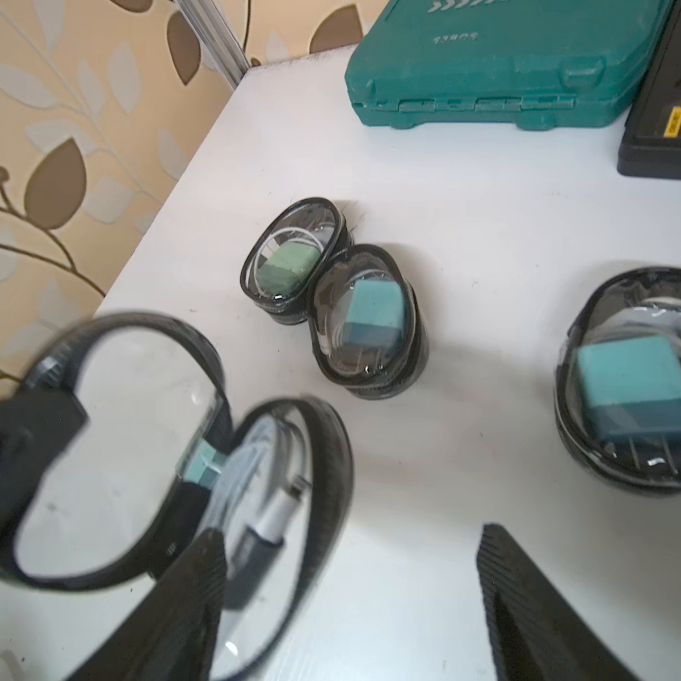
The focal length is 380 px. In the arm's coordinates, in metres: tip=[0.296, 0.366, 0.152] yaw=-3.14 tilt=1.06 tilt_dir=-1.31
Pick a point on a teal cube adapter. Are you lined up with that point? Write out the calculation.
Teal cube adapter: pixel (638, 395)
Spot straight below the gripper: (452, 569)
Gap right in the image ≈ 0.099 m
Gap up in the image ≈ 0.064 m
Image right, in the arm's axes = (cos(yaw), sin(yaw)) = (cos(-3.14), sin(-3.14)) = (-1.000, -0.002)
Image up, in the arm's axes = (-sin(yaw), cos(yaw)) = (0.002, -1.000)
Move = gap right × image right + gap up × image up = 0.099 × (-1.000, -0.002) + 0.064 × (0.002, -1.000) = (-0.099, -0.064) m
Goal = tip + move = (0.296, 0.366) + (-0.099, -0.064) = (0.197, 0.302) m
Distance to move = √((-0.099)² + (-0.064)²) = 0.118 m
Lined up (within 0.02 m)? 0.118 ≥ 0.02, so no
